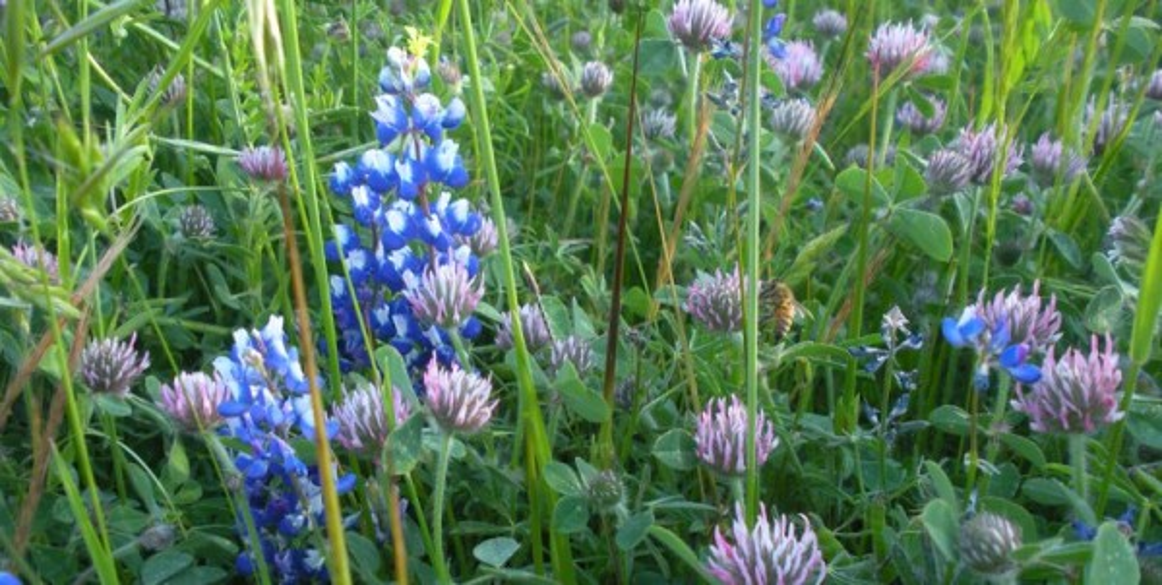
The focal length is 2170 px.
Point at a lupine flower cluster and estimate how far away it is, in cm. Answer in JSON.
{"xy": [409, 229], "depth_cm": 56.6}
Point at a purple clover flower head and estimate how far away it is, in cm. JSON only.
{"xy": [1075, 392], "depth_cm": 45.0}
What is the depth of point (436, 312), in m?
0.528
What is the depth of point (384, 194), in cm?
59.5
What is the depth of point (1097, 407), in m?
0.449
